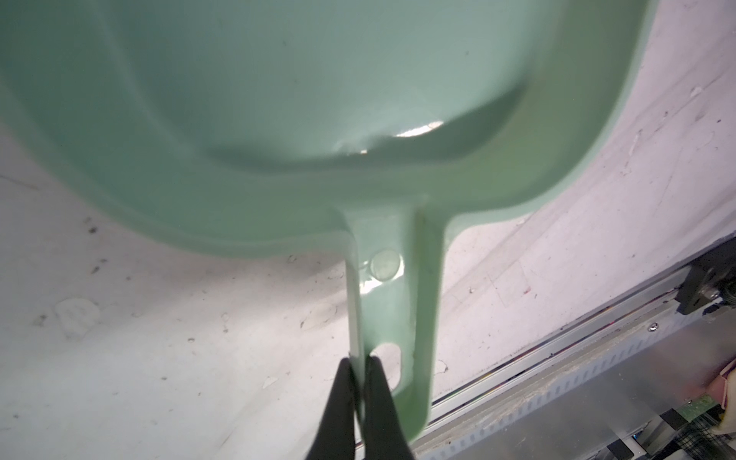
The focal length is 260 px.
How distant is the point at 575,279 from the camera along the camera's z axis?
0.562 feet

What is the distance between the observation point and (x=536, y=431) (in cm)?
31.3

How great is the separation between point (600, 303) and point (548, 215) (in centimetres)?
12.5

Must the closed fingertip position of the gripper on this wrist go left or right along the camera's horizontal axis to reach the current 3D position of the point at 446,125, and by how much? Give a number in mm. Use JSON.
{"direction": "right", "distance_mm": 29}

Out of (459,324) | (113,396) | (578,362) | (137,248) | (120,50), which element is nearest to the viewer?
(120,50)

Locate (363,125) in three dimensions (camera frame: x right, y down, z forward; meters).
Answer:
(0.001, -0.029, 0.079)

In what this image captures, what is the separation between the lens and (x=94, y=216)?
0.248ft

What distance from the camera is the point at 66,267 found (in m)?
0.080

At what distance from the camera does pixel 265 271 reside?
10.1 centimetres

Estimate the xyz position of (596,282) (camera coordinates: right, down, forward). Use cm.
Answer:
(16.4, 3.7, 18.1)

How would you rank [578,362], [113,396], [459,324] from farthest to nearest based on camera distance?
1. [578,362]
2. [459,324]
3. [113,396]

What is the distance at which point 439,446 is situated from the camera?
0.792ft

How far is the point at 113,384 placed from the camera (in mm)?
106

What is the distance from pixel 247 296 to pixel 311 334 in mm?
38

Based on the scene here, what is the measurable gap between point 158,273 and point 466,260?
0.130m

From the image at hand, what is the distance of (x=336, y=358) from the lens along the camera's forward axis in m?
0.139

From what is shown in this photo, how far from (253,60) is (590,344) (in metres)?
0.327

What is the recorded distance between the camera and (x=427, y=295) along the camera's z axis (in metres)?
0.082

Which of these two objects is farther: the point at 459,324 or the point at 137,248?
the point at 459,324

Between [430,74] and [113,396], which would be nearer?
[430,74]

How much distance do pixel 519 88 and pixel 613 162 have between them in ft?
0.280

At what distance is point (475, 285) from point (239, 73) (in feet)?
0.454

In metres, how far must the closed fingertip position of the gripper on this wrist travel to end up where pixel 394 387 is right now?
0.018

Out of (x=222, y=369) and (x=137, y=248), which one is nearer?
(x=137, y=248)

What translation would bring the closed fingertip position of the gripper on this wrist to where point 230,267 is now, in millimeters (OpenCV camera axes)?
(-48, -37, 2)

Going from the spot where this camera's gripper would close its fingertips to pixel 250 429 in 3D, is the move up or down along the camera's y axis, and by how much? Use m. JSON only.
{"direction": "down", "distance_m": 0.057}

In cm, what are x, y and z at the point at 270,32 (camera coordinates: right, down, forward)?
(-2.3, -4.5, 6.5)
